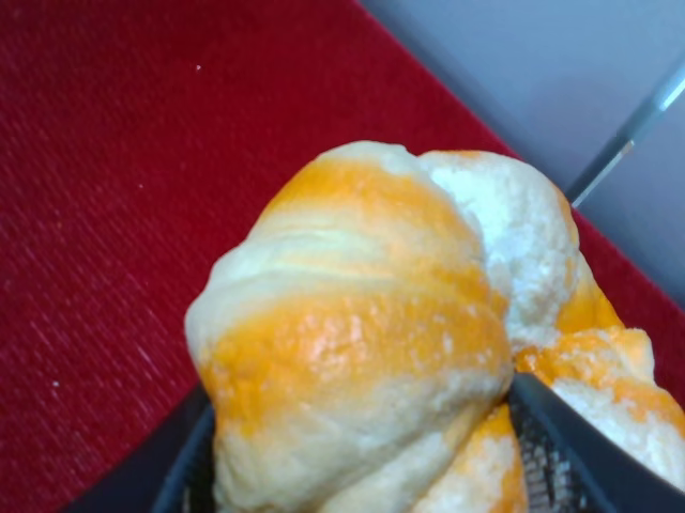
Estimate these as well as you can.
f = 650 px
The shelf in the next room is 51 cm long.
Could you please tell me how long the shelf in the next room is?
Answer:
51 cm
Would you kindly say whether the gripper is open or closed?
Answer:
It is partly open, with something bulky between its jaws.
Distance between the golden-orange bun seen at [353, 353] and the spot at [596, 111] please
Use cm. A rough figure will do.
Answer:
Around 13 centimeters
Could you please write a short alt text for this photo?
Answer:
A close-up of a bread-like item with golden and cream patches above a deep red surface.
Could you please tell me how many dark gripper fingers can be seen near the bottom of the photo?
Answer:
Two fingers
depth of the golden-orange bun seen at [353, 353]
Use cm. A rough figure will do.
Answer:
Around 8 centimeters
